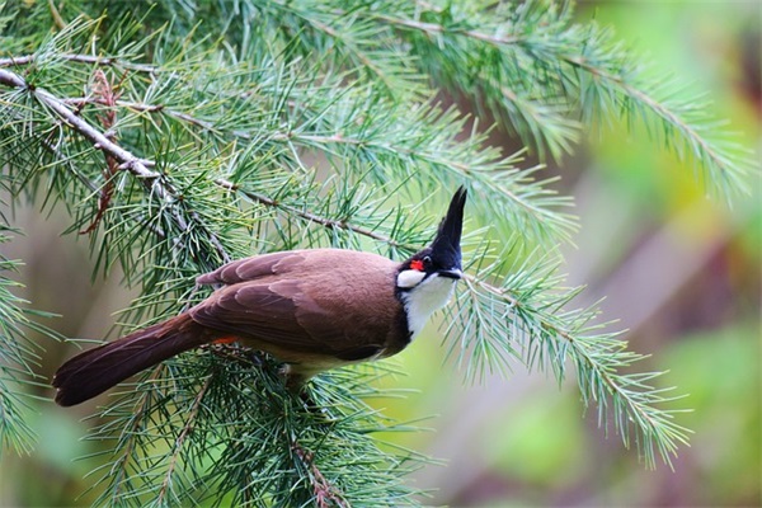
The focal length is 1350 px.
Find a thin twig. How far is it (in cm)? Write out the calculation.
Location: (183, 440)
Edge pixels: (156, 503), (208, 376)
Apparent span = √((208 − 156)² + (503 − 376)²) = 137 px
Real span ≈ 5.6 cm
Depth = focal length × real span ÷ apparent span = 1350 × 5.6 ÷ 137 = 55.2 cm
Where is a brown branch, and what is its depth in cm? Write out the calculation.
Location: (311, 216)
Edge pixels: (215, 180), (413, 249)
Apparent span = √((413 − 215)² + (249 − 180)²) = 210 px
Real span ≈ 9.5 cm
Depth = focal length × real span ÷ apparent span = 1350 × 9.5 ÷ 210 = 61.1 cm
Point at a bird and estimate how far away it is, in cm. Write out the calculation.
Location: (292, 313)
Edge pixels: (56, 374), (460, 267)
Apparent span = √((460 − 56)² + (374 − 267)²) = 418 px
Real span ≈ 18.9 cm
Depth = focal length × real span ÷ apparent span = 1350 × 18.9 ÷ 418 = 61.0 cm
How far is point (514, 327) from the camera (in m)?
0.597
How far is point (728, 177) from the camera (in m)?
0.726
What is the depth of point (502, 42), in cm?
73.8
